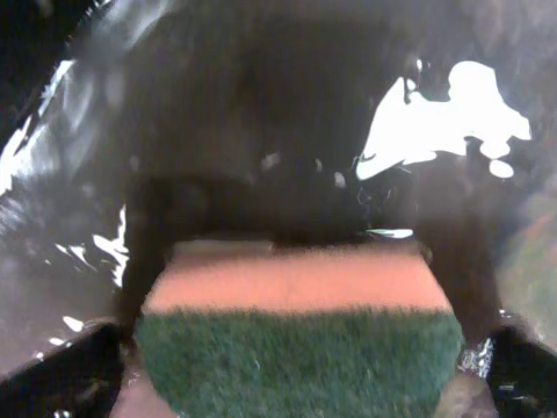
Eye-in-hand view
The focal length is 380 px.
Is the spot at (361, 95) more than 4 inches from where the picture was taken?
No.
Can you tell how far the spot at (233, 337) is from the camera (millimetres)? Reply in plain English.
Measured from the camera, the spot at (233, 337) is 69 millimetres away.
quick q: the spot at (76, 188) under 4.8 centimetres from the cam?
No.
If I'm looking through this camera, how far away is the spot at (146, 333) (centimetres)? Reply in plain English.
The spot at (146, 333) sits 7.1 centimetres from the camera.
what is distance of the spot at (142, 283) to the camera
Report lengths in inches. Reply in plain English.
In camera coordinates, the spot at (142, 283) has a depth of 3.6 inches.
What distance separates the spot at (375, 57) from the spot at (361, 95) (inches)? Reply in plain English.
distance from the spot at (375, 57) to the spot at (361, 95) is roughly 0.3 inches
